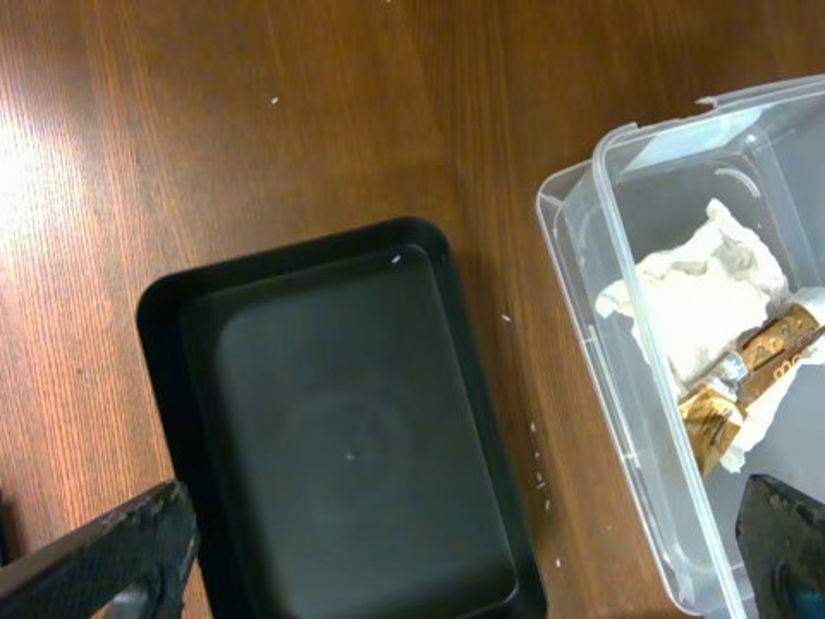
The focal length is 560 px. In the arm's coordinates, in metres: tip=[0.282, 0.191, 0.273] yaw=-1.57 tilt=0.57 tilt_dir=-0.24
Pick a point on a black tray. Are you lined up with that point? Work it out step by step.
Black tray: at (336, 441)
Where the gripper would land: (407, 401)
Offset right in the image ≈ -0.046 m
Offset up in the image ≈ -0.026 m
Image right, in the arm's axes = (cos(yaw), sin(yaw)) = (cos(-1.57), sin(-1.57)) = (0.001, -1.000)
Image up, in the arm's axes = (-sin(yaw), cos(yaw)) = (1.000, 0.001)
Move = offset right * image right + offset up * image up = -0.046 * (0.001, -1.000) + (-0.026) * (1.000, 0.001) = (-0.026, 0.046) m
Target = tip + move = (0.282, 0.191) + (-0.026, 0.046) = (0.256, 0.237) m
Length of the move = sqrt((-0.026)^2 + 0.046^2) = 0.053 m
Lined up (within 0.02 m)? 0.053 >= 0.02, so no
